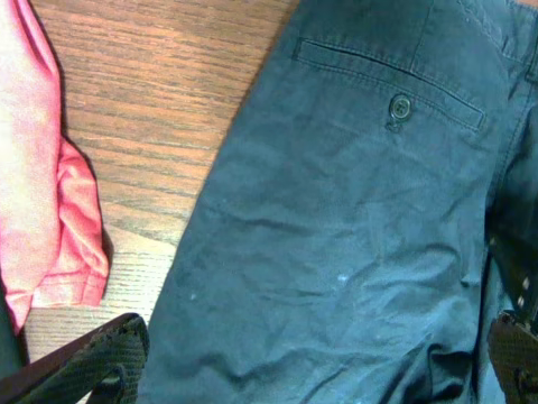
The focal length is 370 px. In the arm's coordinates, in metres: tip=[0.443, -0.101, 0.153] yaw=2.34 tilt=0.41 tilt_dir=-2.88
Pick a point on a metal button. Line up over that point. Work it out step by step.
Metal button: pixel (400, 106)
Going straight down, the gripper lands at: (270, 228)
Gap right in the picture: about 0.090 m
Gap up in the picture: about 0.086 m
Picture right, in the arm's axes = (cos(yaw), sin(yaw)) = (cos(2.34), sin(2.34)) = (-0.696, 0.718)
Picture up, in the arm's axes = (-sin(yaw), cos(yaw)) = (-0.718, -0.696)
Move = gap right * picture right + gap up * picture up = 0.090 * (-0.696, 0.718) + 0.086 * (-0.718, -0.696) = (-0.124, 0.005) m
Target = tip + move = (0.443, -0.101) + (-0.124, 0.005) = (0.319, -0.096) m
Distance to move = sqrt((-0.124)^2 + 0.005^2) = 0.124 m
Already lined up (within 0.02 m)? 0.124 >= 0.02, so no
